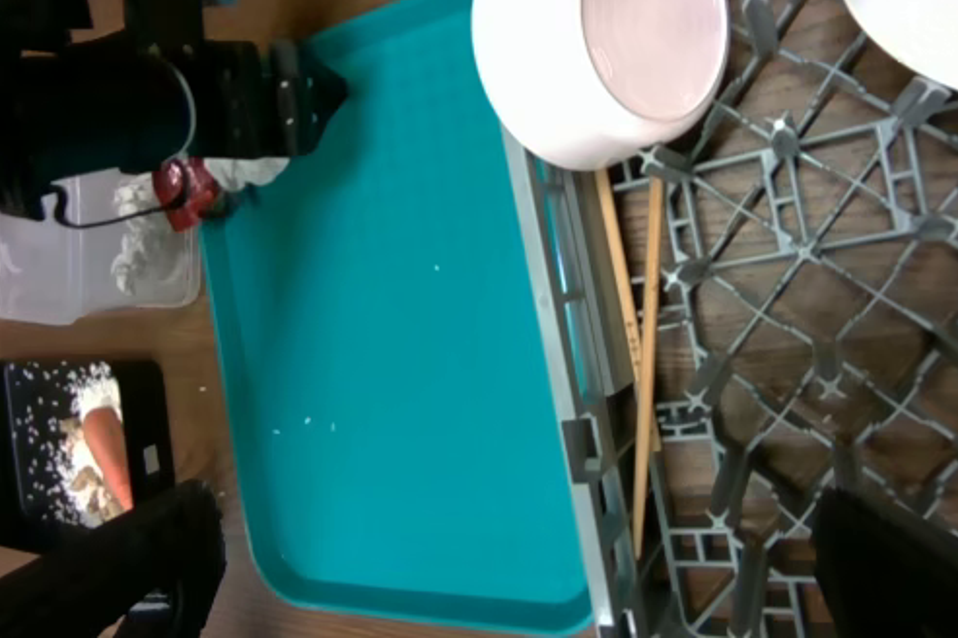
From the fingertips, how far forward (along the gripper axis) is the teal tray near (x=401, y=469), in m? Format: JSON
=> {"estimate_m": 0.279}
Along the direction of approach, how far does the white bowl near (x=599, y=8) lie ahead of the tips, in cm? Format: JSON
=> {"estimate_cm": 18.6}
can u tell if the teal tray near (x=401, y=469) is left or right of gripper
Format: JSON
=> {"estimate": "left"}
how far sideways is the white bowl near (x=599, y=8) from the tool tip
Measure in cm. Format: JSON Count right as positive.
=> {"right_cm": 2.9}
